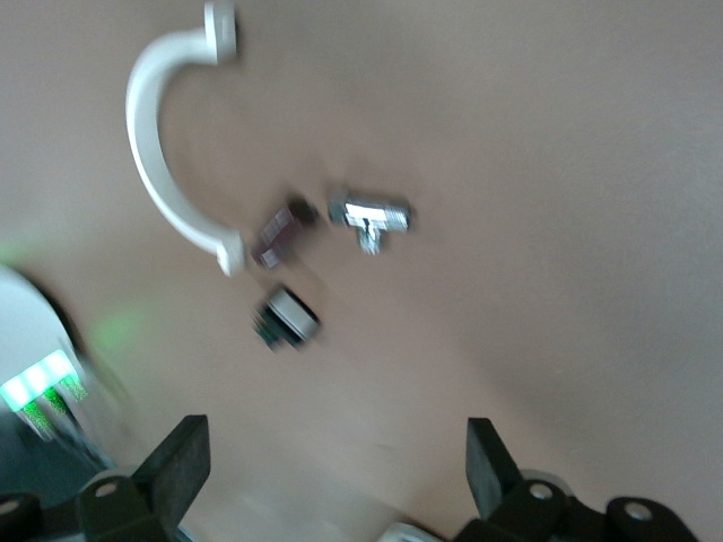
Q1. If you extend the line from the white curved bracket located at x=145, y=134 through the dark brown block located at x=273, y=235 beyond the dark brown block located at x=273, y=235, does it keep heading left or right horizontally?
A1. right

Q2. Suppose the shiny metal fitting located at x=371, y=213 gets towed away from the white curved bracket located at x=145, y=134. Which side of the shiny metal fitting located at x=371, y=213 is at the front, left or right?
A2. right

